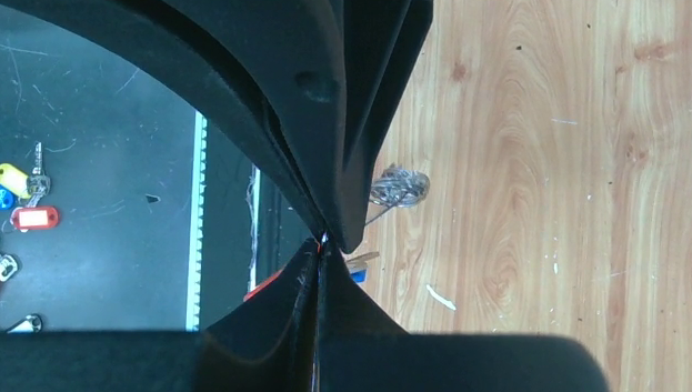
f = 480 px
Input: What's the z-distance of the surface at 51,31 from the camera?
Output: 0.477 m or so.
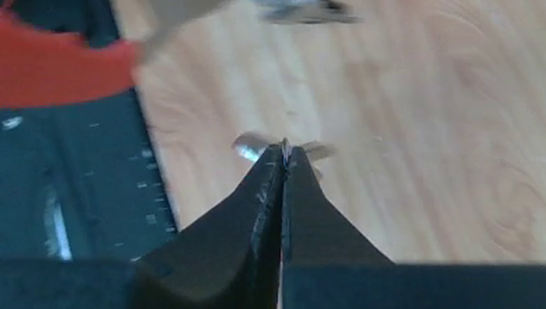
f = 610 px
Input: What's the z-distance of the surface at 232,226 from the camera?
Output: 0.096 m or so.
